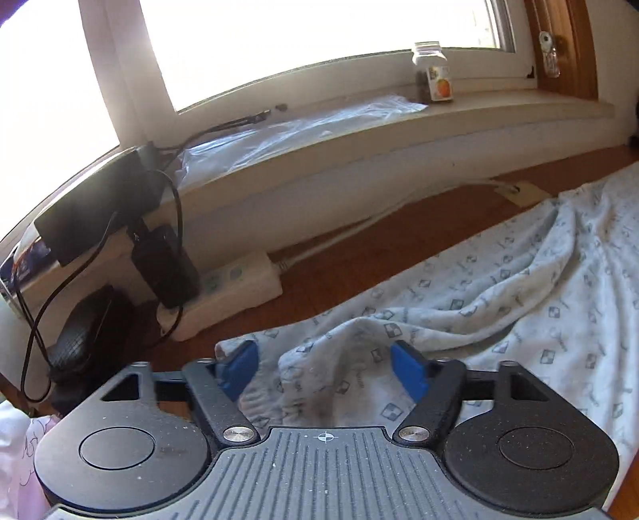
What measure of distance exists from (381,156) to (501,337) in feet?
0.719

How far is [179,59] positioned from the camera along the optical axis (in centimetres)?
26.9

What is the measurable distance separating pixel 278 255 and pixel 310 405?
0.603ft

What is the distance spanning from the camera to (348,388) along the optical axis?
170mm

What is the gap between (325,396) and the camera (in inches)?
6.54

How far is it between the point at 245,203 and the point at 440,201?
0.742 ft

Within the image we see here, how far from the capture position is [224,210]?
0.271 meters

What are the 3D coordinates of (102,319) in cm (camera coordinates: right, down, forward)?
(-21.8, 4.4, 22.6)

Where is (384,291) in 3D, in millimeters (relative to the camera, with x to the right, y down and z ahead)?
(45, 14, 228)

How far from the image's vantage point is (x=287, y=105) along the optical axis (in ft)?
1.082

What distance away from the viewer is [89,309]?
0.236 metres

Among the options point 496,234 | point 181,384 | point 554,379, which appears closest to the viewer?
point 181,384

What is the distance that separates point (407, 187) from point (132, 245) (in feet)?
0.978

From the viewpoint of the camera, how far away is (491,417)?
6.1 cm

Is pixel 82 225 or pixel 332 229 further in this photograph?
pixel 332 229

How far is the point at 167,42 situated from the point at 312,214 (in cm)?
30.1

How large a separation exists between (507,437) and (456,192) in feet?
1.138

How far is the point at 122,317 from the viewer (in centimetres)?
26.3

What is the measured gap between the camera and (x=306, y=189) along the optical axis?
293mm

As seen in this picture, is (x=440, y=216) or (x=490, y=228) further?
(x=440, y=216)

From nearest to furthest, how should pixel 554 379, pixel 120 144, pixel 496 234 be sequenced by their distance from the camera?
1. pixel 554 379
2. pixel 496 234
3. pixel 120 144

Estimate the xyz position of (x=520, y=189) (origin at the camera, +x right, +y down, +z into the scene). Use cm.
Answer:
(25.4, -11.0, 32.0)

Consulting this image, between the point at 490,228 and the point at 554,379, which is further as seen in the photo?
the point at 490,228
